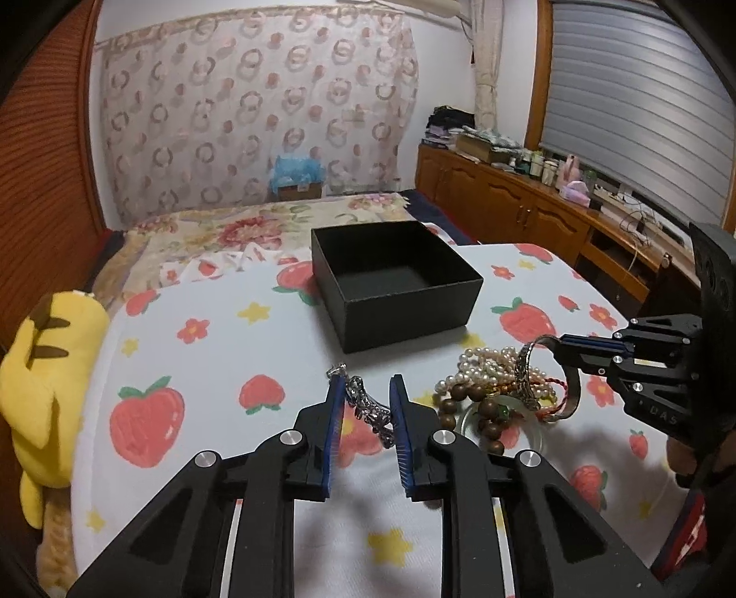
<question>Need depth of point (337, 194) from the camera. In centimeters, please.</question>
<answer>about 203.0 centimeters</answer>
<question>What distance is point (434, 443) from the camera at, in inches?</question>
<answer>about 3.1 inches</answer>
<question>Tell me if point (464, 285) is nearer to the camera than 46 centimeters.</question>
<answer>yes</answer>
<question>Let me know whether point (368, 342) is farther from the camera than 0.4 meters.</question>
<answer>no</answer>
